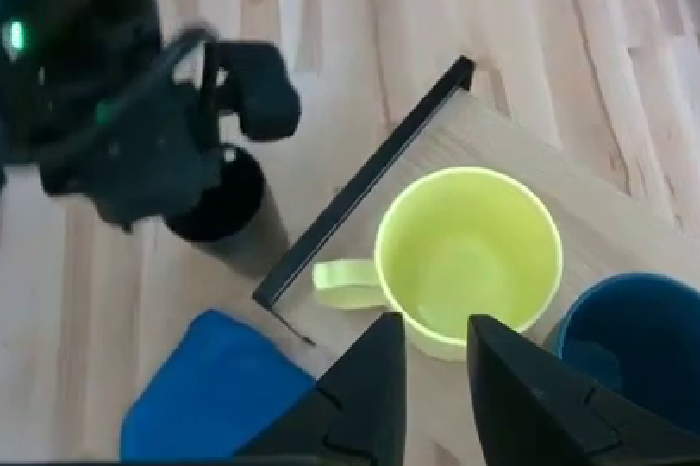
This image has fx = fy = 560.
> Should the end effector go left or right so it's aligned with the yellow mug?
Right
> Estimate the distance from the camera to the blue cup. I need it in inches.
11.2in
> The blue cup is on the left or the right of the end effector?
Right
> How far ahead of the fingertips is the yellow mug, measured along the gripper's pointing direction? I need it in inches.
8.4in
